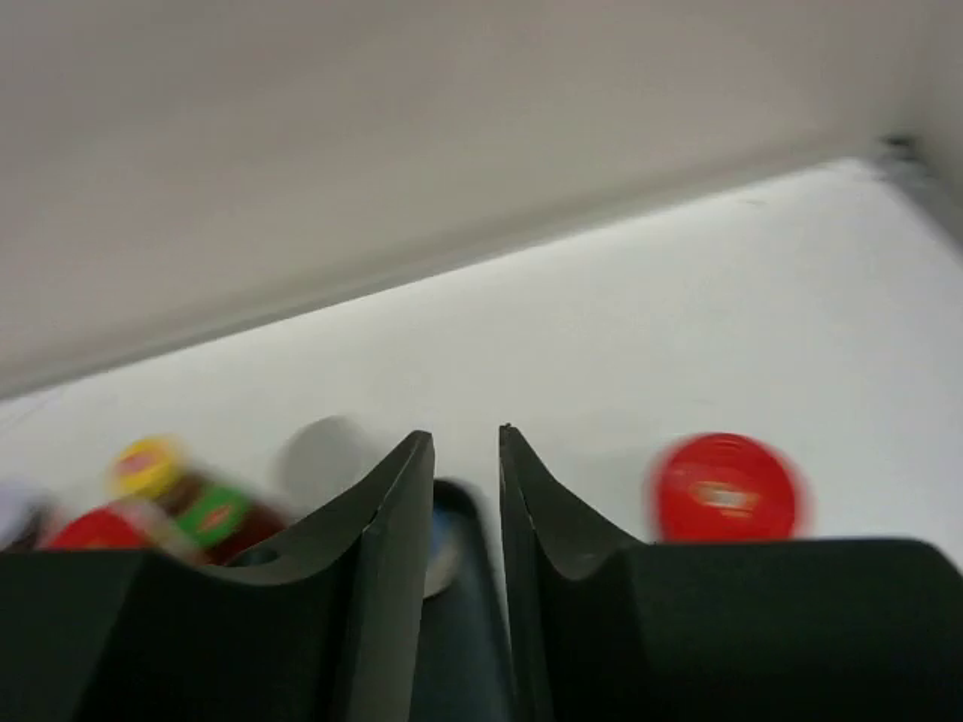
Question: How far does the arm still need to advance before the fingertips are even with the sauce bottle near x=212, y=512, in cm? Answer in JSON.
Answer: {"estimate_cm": 6.2}

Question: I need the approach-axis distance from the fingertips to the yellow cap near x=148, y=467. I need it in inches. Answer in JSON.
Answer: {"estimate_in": 2.8}

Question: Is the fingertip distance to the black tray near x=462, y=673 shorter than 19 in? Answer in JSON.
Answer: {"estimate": true}

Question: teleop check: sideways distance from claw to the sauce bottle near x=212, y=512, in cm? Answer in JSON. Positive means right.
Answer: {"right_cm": -13.9}

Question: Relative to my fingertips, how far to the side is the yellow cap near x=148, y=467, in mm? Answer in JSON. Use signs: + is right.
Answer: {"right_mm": -164}

